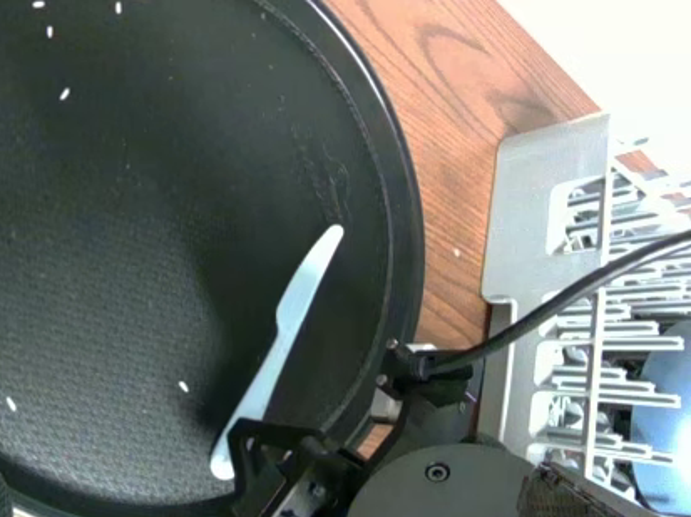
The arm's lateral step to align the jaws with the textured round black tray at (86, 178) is 97 mm left.
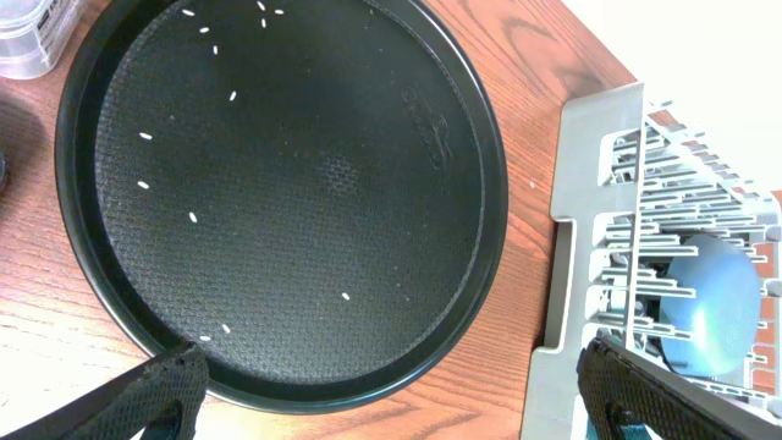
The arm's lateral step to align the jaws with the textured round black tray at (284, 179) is 83 mm left.
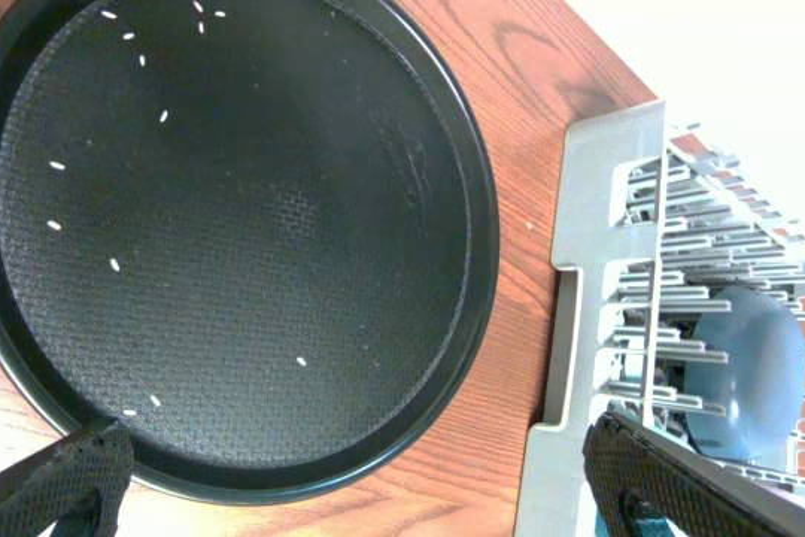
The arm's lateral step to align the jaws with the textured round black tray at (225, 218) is 83 mm left.
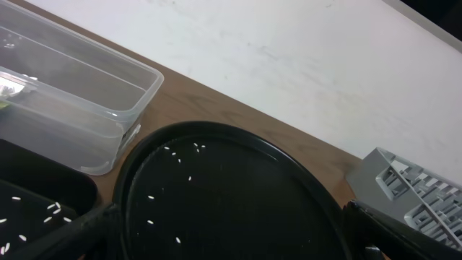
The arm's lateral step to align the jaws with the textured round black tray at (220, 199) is 17 mm left.
